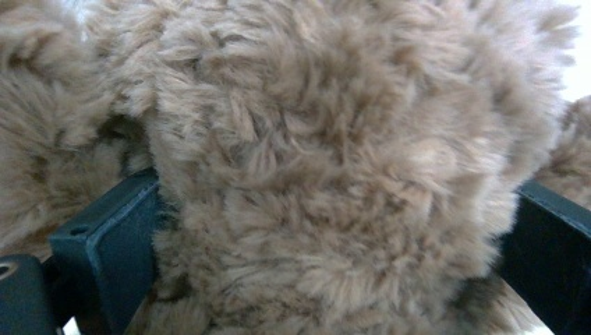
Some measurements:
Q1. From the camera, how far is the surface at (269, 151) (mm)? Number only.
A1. 67

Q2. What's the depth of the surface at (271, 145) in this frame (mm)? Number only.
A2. 67

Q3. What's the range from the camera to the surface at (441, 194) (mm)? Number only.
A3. 65

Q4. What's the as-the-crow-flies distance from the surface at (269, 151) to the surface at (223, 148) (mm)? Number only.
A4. 10

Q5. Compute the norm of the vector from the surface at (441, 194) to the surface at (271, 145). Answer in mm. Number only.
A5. 38

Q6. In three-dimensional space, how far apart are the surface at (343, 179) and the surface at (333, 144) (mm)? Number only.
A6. 8

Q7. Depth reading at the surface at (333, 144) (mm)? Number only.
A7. 66

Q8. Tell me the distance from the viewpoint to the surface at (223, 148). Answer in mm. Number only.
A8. 68

